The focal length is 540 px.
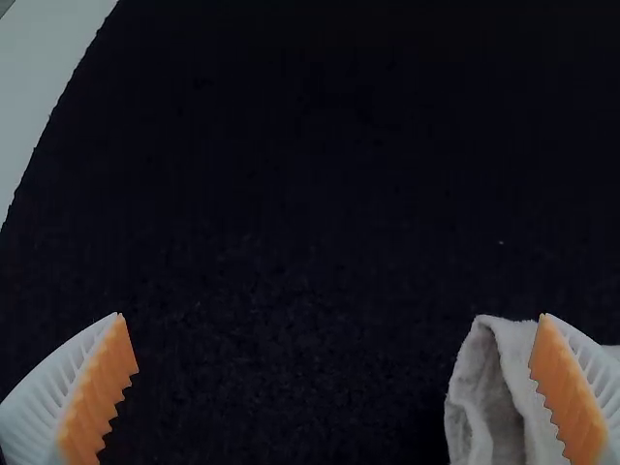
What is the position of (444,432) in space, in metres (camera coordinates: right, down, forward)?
(0.051, 0.092, 0.239)

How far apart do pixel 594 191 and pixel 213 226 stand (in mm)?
251

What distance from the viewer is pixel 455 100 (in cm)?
36.9

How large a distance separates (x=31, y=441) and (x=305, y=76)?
34.5cm

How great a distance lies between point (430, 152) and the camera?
338mm

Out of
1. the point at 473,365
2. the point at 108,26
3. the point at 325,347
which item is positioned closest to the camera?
the point at 473,365

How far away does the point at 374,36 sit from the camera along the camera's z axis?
0.41 m

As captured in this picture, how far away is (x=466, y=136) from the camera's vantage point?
0.35m

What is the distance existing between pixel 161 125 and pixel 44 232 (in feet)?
0.37

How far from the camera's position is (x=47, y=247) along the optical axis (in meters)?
0.29

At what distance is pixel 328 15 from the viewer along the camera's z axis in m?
0.43

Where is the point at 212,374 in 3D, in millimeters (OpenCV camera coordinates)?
(-62, 66, 252)

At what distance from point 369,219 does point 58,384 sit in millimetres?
235

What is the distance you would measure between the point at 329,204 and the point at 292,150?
49 millimetres

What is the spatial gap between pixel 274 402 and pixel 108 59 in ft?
1.05

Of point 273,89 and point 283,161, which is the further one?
point 273,89

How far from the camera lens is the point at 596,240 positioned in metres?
0.30

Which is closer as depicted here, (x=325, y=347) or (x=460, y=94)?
(x=325, y=347)

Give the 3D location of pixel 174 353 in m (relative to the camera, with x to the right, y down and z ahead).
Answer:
(-0.083, 0.057, 0.256)

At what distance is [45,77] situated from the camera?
38.8 cm

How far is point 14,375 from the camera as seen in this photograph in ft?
0.79

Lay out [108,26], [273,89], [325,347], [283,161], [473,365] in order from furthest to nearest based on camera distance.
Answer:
[108,26] > [273,89] > [283,161] > [325,347] > [473,365]
